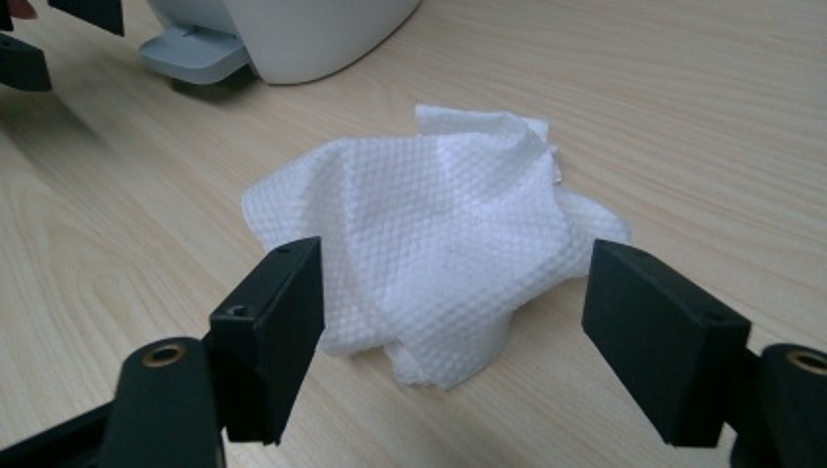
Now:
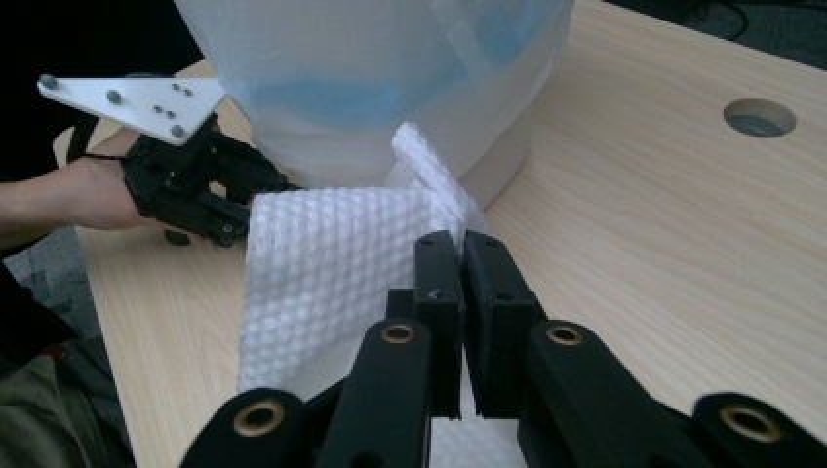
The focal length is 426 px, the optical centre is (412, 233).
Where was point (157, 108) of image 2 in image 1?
out of view
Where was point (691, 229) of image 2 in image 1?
[598, 31]
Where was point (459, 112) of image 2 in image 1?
out of view
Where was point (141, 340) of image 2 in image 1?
out of view
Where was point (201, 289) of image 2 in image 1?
[26, 154]
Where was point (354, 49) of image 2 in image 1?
out of view
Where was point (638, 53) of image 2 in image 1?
out of view
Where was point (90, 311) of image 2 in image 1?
out of view
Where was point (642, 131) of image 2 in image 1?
out of view
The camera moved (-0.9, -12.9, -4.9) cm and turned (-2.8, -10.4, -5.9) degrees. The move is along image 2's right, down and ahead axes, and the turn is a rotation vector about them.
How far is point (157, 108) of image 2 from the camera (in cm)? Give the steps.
Match in image 1: out of view, so can't triangulate
Depth ~ 24.2 cm
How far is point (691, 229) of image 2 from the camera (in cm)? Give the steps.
Match in image 1: (598, 31)
Lens distortion: small
Corrected for the turn = (598, 31) rotated by (2.8, 10.4, 5.9) degrees = (731, 8)
Shift in y = 8 - 229 = -221 px
Pixels from centre = 8 - 233 = -225 px
Depth = (focal length * move down - pixels from centre * move ahead) / shift = (426 * (-12.9) - (-225) * (-4.9)) / (-221) = (-5495.4 - 1102.5) / (-221) = -6597.9 / (-221) = 29.9 cm
